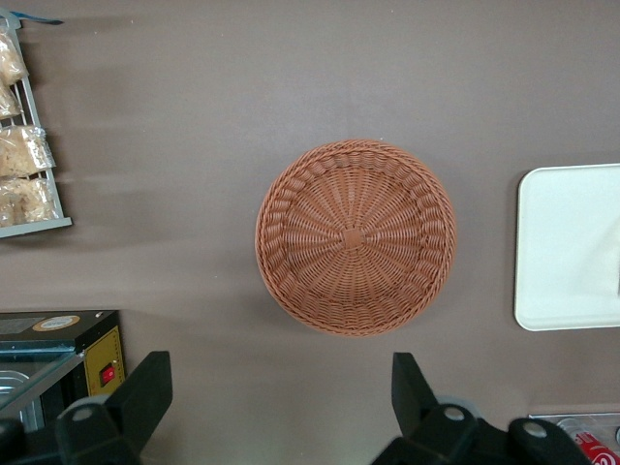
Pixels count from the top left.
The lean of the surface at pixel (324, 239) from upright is 90 degrees.
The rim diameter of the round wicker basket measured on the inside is 0.276 metres.
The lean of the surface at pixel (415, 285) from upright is 44 degrees.
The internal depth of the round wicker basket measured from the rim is 0.047 metres.
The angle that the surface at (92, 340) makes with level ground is 89 degrees.
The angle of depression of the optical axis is 81 degrees.
